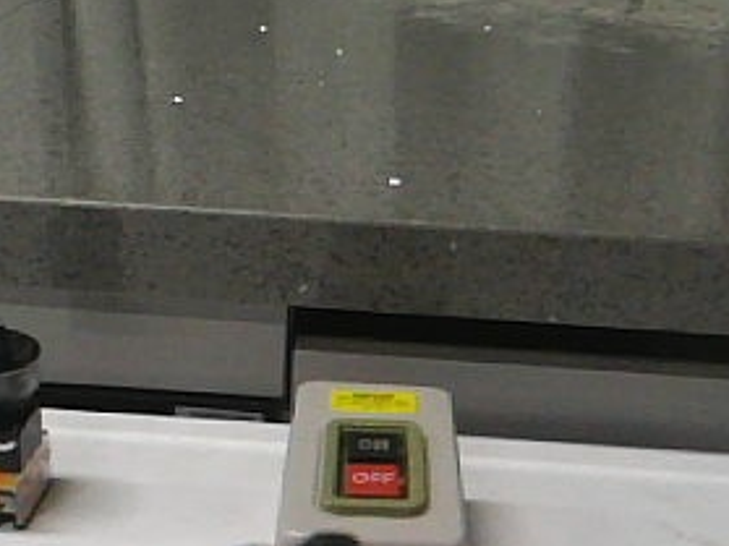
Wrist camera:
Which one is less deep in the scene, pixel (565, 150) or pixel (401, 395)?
pixel (401, 395)
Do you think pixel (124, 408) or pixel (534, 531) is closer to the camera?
pixel (534, 531)
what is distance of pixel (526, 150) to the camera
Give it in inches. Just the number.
23.7
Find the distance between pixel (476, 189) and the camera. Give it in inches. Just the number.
21.3
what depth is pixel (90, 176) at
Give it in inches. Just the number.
20.9
